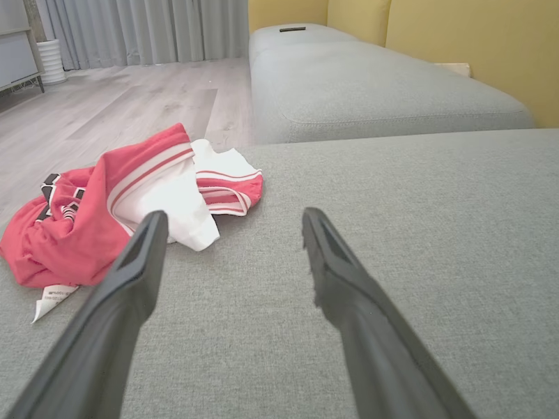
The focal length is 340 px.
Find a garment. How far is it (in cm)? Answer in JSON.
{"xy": [164, 173], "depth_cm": 33.1}
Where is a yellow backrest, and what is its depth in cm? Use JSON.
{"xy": [550, 8], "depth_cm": 70.0}
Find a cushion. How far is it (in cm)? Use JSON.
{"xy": [337, 90], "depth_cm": 79.9}
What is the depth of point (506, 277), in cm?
24.4
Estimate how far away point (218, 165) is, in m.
0.431
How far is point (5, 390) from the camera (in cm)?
21.3
